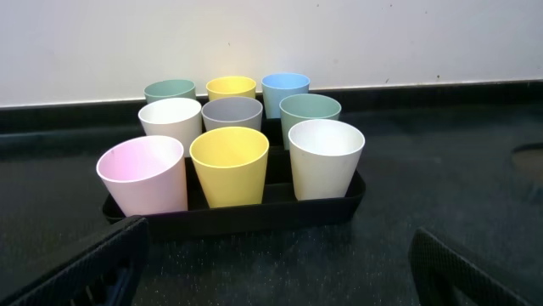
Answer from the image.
(1) How much reach is still needed along the approach axis to get level with the white cup at (x=327, y=157) (mm)? Number only.
Solution: 149
(2) Is the tray at (x=340, y=204) located on the left relative to the gripper in this image?
Solution: no
(3) What is the lateral distance, with direction, from the gripper tips to the white cup at (x=327, y=157) (mm)?
Solution: right: 45
(4) I need the approach-axis distance from the fingertips to the tray at (x=340, y=204). [mm] Number only.
Solution: 152
